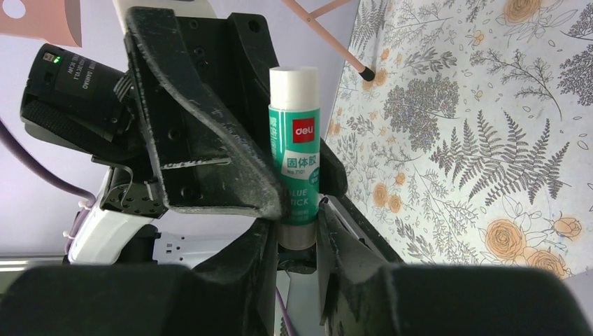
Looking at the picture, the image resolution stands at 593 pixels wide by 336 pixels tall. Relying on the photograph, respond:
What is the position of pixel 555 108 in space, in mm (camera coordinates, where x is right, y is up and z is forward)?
(227, 55, 265)

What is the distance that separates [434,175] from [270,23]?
1.595 feet

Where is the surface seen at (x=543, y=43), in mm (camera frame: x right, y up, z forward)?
(227, 119, 278)

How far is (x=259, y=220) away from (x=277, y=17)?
65.0 centimetres

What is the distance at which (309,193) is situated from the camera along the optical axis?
11.7cm

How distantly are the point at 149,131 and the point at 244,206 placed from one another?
6.5 cm

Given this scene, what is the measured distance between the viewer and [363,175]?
55.3 centimetres

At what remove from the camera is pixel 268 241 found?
0.310 ft

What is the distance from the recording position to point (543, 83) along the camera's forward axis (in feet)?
0.91

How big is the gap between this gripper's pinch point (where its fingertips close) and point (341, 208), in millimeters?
488

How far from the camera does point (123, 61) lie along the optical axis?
0.60 metres

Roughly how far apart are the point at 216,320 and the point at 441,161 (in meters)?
0.39

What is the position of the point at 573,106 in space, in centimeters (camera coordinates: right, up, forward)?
(23.1, 5.5, 25.3)

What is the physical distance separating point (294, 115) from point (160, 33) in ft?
0.28

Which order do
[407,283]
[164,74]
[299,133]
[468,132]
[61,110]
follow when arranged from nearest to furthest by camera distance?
[407,283] → [299,133] → [164,74] → [61,110] → [468,132]

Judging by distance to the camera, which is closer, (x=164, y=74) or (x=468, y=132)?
(x=164, y=74)

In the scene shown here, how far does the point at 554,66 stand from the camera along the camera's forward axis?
0.882 feet

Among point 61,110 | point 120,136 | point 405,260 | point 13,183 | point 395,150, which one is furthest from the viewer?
point 13,183

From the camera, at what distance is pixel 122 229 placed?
33.7 centimetres

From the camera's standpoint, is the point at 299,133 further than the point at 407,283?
Yes

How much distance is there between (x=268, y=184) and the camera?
0.362 feet

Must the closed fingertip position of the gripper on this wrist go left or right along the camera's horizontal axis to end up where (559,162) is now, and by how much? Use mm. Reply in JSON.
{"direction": "right", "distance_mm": 226}

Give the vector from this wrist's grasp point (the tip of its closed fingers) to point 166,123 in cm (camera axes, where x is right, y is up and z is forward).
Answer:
(-6.6, 4.2, 0.2)

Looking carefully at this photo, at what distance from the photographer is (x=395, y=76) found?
48.6cm

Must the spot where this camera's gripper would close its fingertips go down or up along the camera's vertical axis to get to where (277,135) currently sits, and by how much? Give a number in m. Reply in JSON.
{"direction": "up", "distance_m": 0.031}

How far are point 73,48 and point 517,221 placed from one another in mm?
744

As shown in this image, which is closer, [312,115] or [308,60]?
[312,115]
